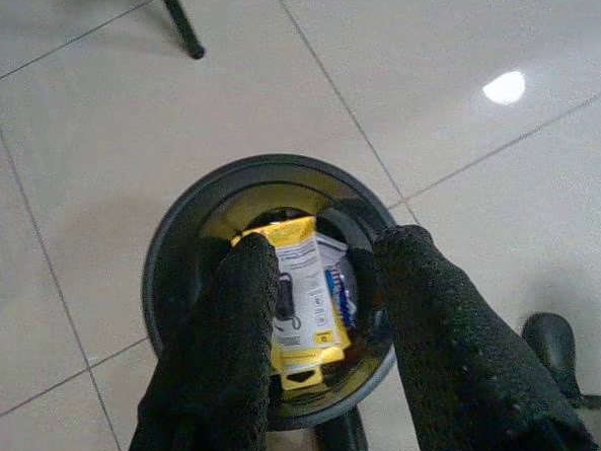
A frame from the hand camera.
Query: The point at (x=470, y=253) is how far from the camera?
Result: 65.2 cm
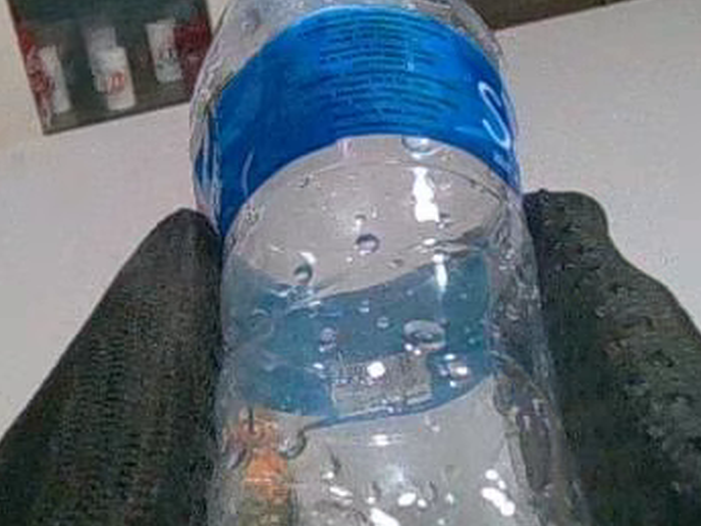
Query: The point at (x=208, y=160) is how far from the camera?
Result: 10.4 cm
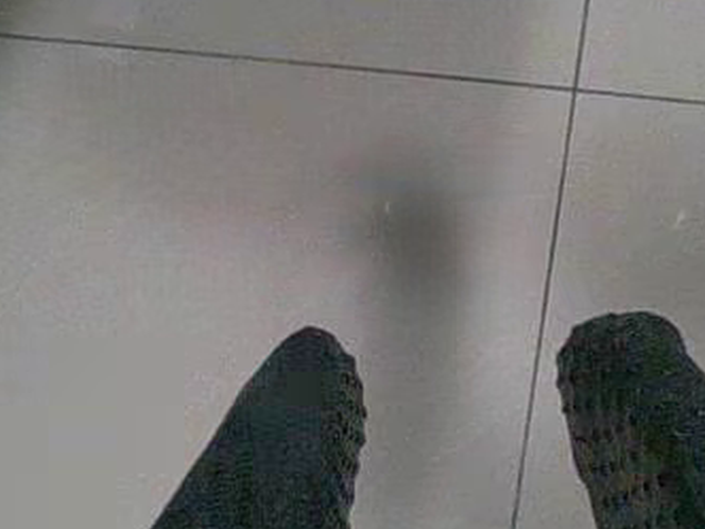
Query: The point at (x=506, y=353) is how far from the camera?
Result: 68.4 cm
